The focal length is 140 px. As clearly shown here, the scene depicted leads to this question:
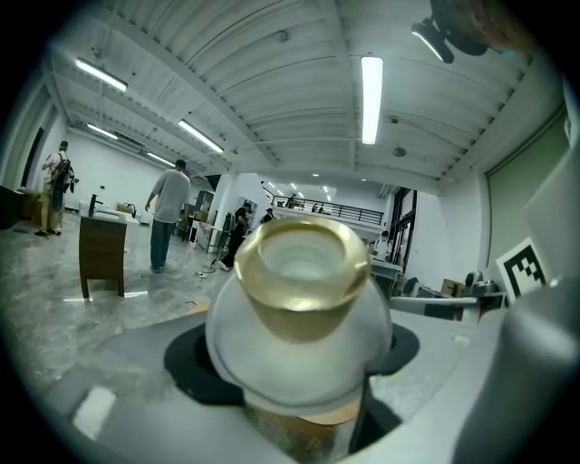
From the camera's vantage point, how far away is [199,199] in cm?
455.5

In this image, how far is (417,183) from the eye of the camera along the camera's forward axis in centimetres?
201.4

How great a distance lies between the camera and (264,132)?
2.236 meters

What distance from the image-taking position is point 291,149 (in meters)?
2.593

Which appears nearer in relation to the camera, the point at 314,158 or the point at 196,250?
the point at 314,158

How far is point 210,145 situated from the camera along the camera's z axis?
7.715ft

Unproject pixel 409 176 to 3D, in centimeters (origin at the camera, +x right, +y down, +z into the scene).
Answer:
(224.0, -113.1, 206.2)

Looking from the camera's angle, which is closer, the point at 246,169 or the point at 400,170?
the point at 400,170

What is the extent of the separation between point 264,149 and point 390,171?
8.636 feet

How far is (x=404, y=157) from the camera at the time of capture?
5.781 feet

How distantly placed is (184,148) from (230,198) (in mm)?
2115

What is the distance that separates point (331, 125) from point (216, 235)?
3823 mm

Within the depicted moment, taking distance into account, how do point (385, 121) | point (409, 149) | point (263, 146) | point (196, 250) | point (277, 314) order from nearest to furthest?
point (277, 314), point (385, 121), point (409, 149), point (263, 146), point (196, 250)

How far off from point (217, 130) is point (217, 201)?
91.77 inches

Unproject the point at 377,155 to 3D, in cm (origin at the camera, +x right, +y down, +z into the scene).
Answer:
(149.3, -141.0, 200.9)

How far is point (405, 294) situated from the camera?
219.3 centimetres

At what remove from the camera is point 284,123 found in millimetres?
1926

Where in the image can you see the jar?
[303,300]
